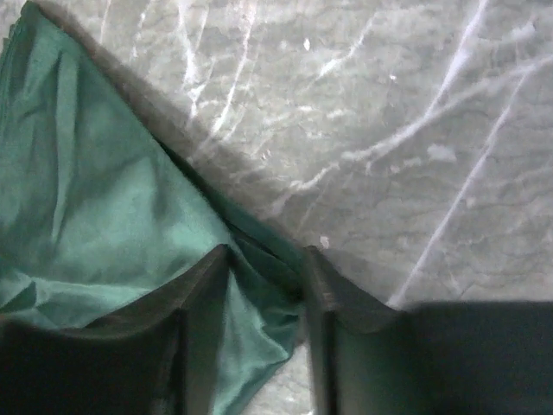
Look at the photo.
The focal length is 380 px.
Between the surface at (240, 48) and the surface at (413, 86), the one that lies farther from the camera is the surface at (240, 48).
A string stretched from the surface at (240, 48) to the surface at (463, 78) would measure eighty-five millimetres.
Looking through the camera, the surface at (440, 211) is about one hundred twenty-seven millimetres away.
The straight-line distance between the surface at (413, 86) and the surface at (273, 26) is fifty-nine millimetres.
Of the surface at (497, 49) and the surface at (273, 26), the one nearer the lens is the surface at (497, 49).
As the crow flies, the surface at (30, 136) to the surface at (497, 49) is two hundred fifty-one millimetres.
